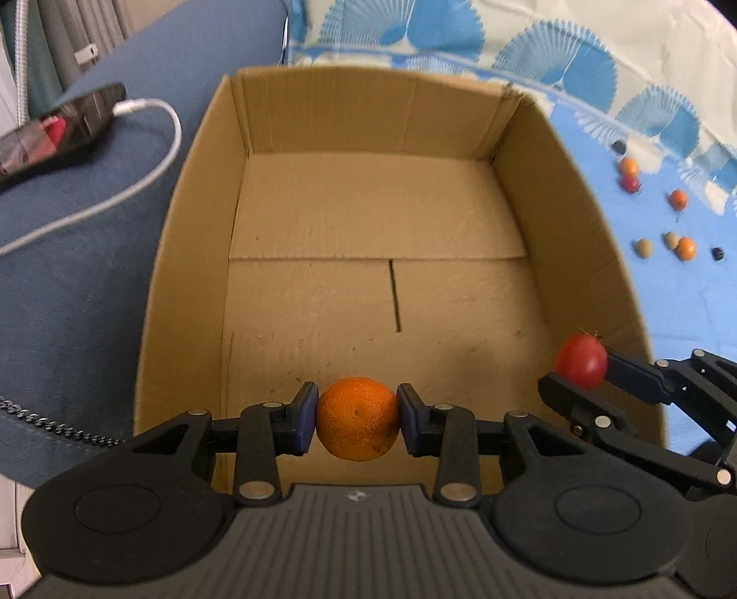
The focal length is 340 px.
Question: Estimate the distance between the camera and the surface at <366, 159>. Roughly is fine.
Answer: 13 inches

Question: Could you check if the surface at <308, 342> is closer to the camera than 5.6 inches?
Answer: no

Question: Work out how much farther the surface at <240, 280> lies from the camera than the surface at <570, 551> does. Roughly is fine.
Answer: 9 inches

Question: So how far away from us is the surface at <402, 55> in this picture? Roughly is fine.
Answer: 18 inches

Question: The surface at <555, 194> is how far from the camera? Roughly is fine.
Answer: 10 inches

